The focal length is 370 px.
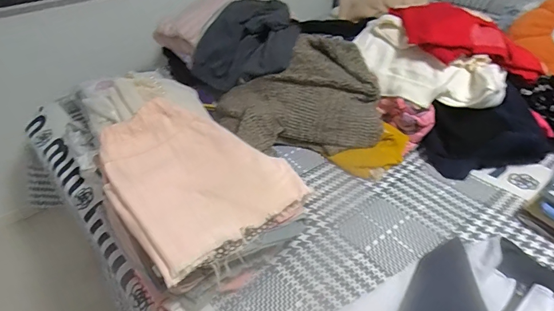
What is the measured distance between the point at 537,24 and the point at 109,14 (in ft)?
4.496

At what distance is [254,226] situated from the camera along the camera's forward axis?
582 mm

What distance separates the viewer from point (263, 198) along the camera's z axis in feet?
1.986

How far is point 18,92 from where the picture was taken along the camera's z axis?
1.253 metres

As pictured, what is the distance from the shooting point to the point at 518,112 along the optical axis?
0.824 meters

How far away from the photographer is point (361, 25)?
102.3 cm

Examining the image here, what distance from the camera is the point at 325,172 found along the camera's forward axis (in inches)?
33.54

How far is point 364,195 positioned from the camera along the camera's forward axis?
79.1cm

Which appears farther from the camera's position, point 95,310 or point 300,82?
point 95,310

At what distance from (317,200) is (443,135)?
0.353 metres

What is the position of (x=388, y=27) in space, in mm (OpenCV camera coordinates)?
(281, -325, 929)

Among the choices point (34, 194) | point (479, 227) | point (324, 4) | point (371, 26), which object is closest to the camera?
point (479, 227)

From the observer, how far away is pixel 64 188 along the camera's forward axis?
0.866m

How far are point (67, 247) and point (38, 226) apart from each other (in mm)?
137

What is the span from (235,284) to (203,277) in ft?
0.214

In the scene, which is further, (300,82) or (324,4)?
(324,4)

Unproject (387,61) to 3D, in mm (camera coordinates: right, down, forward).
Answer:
(279, -237, 926)

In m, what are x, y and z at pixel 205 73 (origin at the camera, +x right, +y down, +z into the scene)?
(-0.211, -0.242, 1.082)

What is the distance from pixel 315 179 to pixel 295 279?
258mm

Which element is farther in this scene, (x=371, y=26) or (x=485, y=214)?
(x=371, y=26)

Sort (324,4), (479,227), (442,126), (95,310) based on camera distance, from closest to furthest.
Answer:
(479,227)
(442,126)
(95,310)
(324,4)

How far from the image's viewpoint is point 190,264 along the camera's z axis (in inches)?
20.18

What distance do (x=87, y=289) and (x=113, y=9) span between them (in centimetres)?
107.4
